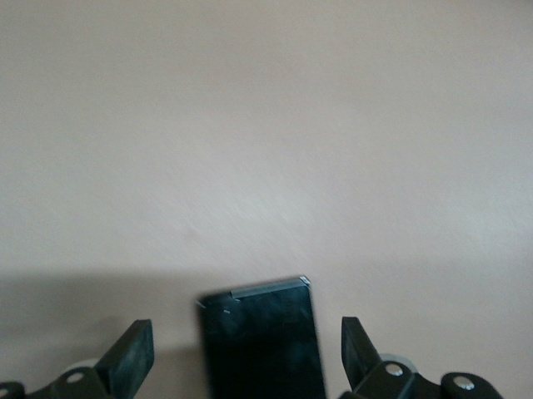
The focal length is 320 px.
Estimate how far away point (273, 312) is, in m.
0.207
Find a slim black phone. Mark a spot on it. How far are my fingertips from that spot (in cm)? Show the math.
Where the fingertips would meet: at (248, 324), depth: about 16.4 cm
Slim black phone: at (258, 327), depth: about 20.3 cm
Forward = object depth - fingertip depth = 20.3 - 16.4 = 3.9 cm
Right of the fingertips: about 0.4 cm
Down from the fingertips: about 1.6 cm
Straight-line distance = sqrt(forward^2 + right^2 + down^2) = sqrt(3.9^2 + 0.4^2 + 1.6^2) = 4.2 cm
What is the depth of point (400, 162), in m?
0.255
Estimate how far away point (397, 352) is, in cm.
23.0
